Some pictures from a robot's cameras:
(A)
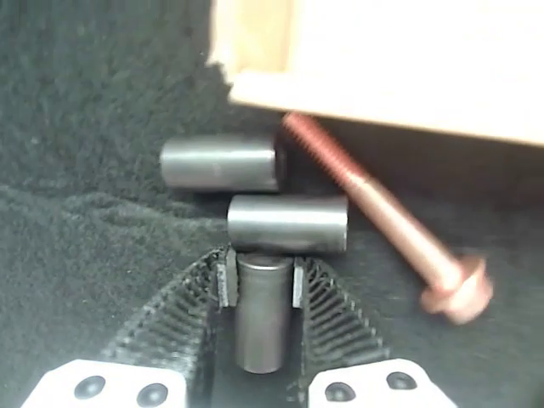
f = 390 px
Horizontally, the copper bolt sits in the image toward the right.
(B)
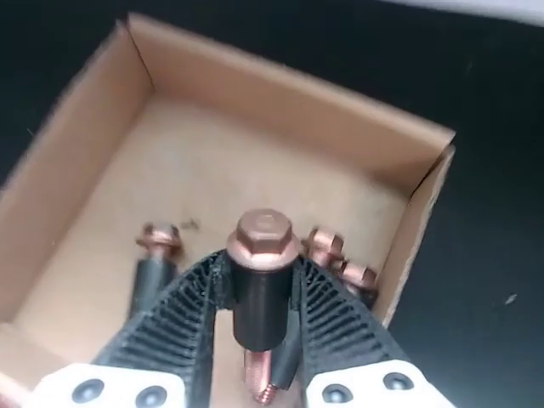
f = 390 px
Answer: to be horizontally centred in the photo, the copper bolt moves right.
